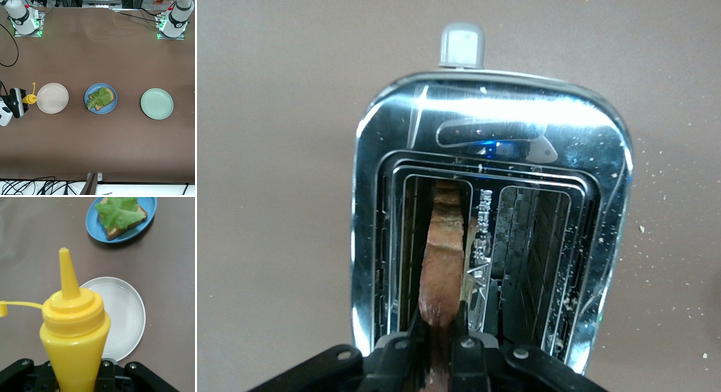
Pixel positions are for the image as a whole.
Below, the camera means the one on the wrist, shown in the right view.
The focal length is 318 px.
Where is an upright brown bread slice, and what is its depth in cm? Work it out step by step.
Pixel: (441, 269)
Endpoints: (420, 284), (461, 289)
Apparent span = sqrt((461 - 420)**2 + (289 - 284)**2) = 41 px
True span ~ 1.9 cm
Distance from the camera = focal length * true span / apparent span = 318 * 1.9 / 41 = 14.7 cm
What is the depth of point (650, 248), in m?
0.35
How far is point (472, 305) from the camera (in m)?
0.19
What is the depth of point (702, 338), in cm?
37.7
